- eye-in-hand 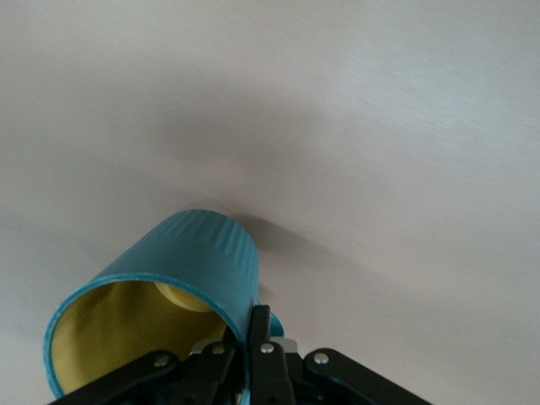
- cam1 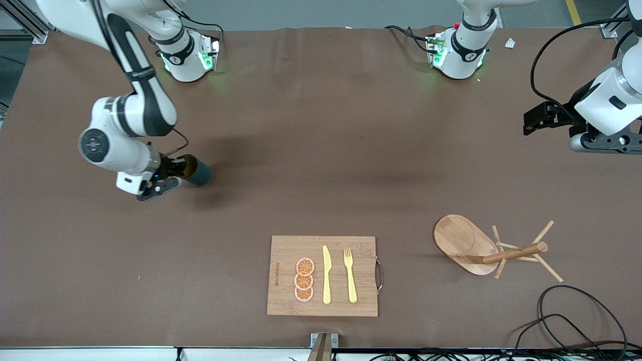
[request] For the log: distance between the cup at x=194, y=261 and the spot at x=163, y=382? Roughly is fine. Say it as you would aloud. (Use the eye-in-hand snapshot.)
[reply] Five centimetres.
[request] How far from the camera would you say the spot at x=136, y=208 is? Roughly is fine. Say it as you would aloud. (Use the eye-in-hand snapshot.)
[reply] Twenty-four centimetres.
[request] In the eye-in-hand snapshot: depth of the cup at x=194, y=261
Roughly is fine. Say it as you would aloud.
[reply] Fourteen centimetres.
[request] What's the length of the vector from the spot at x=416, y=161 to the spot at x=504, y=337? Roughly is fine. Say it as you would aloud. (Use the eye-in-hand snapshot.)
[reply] Fifteen centimetres.
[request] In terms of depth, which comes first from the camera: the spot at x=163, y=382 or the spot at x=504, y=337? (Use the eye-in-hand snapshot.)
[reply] The spot at x=163, y=382.
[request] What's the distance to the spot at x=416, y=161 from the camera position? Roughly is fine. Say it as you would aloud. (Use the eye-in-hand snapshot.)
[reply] Twenty-one centimetres.
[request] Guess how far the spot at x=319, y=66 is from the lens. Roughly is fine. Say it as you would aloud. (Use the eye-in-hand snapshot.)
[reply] Twenty centimetres.
